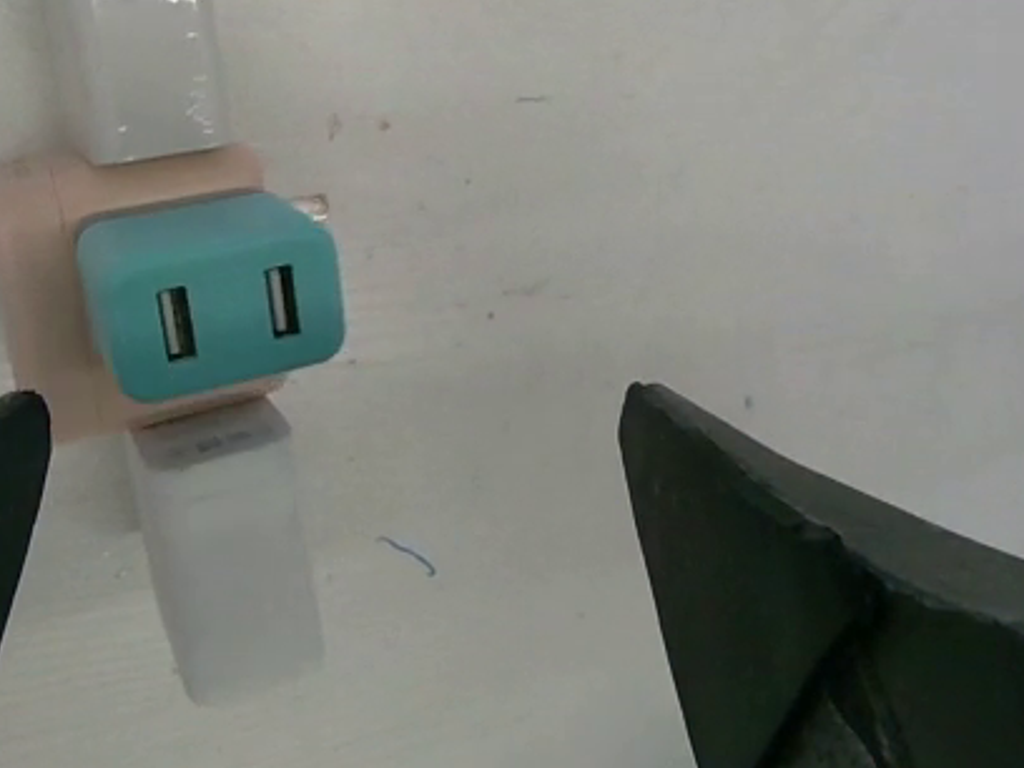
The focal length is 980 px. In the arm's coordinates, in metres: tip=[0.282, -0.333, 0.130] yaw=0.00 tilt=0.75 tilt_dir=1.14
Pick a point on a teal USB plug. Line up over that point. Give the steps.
Teal USB plug: at (209, 294)
Spot straight below the gripper: (298, 366)
Error right in the picture ≈ -0.015 m
Error up in the picture ≈ 0.014 m
Picture right, in the arm's axes = (cos(yaw), sin(yaw)) = (cos(0.00), sin(0.00)) = (1.000, 0.000)
Picture up, in the arm's axes = (-sin(yaw), cos(yaw)) = (0.000, 1.000)
Move = error right × picture right + error up × picture up = -0.015 × (1.000, 0.000) + 0.014 × (0.000, 1.000) = (-0.015, 0.014) m
Goal = tip + move = (0.282, -0.333) + (-0.015, 0.014) = (0.267, -0.319) m
Distance to move = √((-0.015)² + 0.014²) = 0.021 m
Lined up to begin with (within 0.02 m)? 0.021 ≥ 0.02, so no
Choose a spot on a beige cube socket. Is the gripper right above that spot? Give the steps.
Beige cube socket: at (36, 207)
Spot straight below the gripper: (298, 366)
Error right in the picture ≈ -0.039 m
Error up in the picture ≈ 0.024 m
Picture right, in the arm's axes = (cos(yaw), sin(yaw)) = (cos(0.00), sin(0.00)) = (1.000, 0.000)
Picture up, in the arm's axes = (-sin(yaw), cos(yaw)) = (0.000, 1.000)
Move = error right × picture right + error up × picture up = -0.039 × (1.000, 0.000) + 0.024 × (0.000, 1.000) = (-0.039, 0.024) m
Goal = tip + move = (0.282, -0.333) + (-0.039, 0.024) = (0.243, -0.309) m
Distance to move = √((-0.039)² + 0.024²) = 0.046 m
Lined up (within 0.02 m)? 0.046 ≥ 0.02, so no
